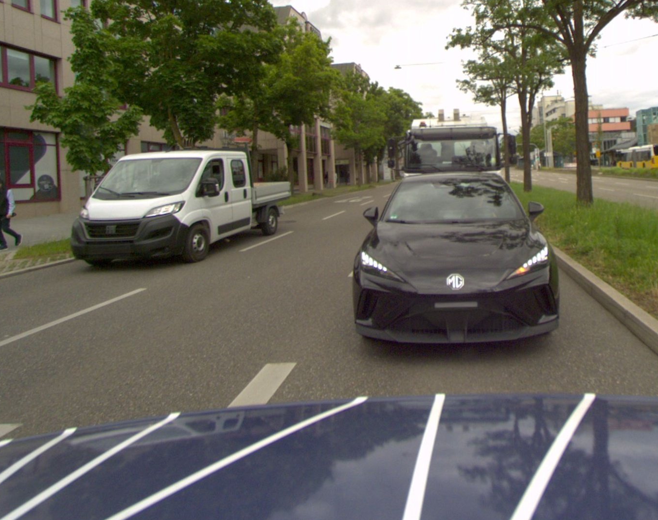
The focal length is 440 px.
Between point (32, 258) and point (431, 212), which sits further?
point (32, 258)

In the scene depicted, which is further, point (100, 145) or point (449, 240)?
point (100, 145)

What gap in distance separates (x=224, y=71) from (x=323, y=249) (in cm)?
1077

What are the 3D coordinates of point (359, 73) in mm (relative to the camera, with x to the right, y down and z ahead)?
(3347, -20985, 48248)

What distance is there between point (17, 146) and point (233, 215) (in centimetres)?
1513

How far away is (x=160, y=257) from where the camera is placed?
8.64 m

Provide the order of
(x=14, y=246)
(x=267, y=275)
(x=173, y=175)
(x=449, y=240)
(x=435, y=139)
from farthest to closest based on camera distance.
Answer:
1. (x=14, y=246)
2. (x=173, y=175)
3. (x=435, y=139)
4. (x=267, y=275)
5. (x=449, y=240)

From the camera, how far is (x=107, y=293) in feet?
26.3

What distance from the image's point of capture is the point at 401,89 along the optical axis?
66.7m

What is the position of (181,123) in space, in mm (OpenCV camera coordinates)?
(-5120, -5024, 17205)

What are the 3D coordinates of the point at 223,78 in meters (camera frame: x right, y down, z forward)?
(-3.96, -7.12, 17.81)

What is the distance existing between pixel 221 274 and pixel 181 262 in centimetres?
178

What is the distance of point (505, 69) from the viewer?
1770 centimetres

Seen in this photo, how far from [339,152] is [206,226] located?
45.1 m

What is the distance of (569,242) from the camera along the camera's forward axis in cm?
729

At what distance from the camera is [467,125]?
10.9 metres

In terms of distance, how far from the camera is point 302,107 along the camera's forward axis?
83.5 ft

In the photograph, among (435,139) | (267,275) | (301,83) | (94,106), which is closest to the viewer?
(267,275)

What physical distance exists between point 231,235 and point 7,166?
1496 cm

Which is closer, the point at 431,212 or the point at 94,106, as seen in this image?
the point at 431,212

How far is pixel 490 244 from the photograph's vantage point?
12.7 feet

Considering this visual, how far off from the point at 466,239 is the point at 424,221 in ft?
5.50

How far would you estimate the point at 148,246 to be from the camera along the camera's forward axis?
28.1ft
